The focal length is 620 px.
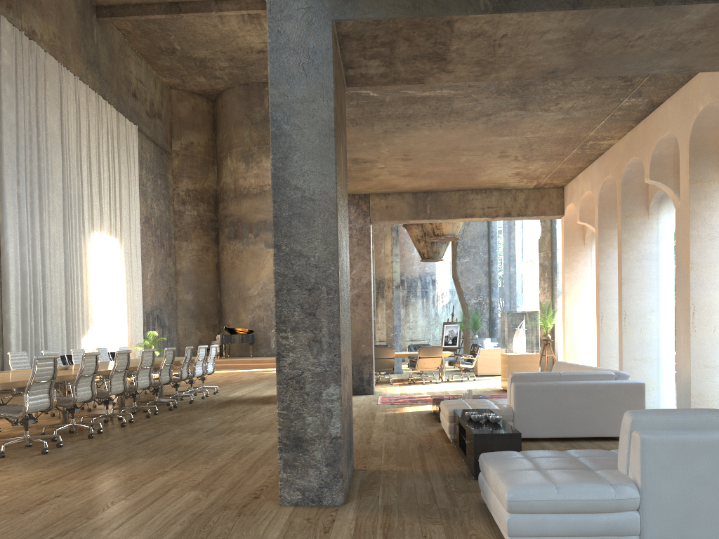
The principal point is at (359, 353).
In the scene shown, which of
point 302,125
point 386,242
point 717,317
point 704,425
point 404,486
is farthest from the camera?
point 386,242

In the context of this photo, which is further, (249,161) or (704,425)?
(249,161)

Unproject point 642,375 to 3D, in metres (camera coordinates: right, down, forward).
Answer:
(4.04, 0.32, 8.83)

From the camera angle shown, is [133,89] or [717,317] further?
[133,89]

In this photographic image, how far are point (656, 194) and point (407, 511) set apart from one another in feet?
22.0

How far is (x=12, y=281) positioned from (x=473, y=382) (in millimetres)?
10998

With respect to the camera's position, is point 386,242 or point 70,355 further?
point 386,242

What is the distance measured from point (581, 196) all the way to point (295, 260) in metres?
7.95

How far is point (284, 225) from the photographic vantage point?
4175 mm

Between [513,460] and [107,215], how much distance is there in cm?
1851

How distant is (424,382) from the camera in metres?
14.7

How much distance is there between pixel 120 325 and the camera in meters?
20.0

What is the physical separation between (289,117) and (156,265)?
21.0m

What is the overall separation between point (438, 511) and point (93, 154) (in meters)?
18.2

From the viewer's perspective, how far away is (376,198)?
11.8 m

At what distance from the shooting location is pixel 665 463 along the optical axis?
10.4ft

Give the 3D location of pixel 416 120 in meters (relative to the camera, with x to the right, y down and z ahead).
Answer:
(0.72, -2.93, 7.78)

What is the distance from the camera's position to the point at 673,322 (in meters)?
30.1

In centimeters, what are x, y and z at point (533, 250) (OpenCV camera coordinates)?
(1122, -659, 3984)

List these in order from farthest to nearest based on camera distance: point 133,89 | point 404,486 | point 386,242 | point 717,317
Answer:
1. point 133,89
2. point 386,242
3. point 717,317
4. point 404,486

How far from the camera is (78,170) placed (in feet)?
57.5

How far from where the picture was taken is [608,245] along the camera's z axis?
9.75 meters

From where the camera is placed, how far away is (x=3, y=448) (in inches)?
244
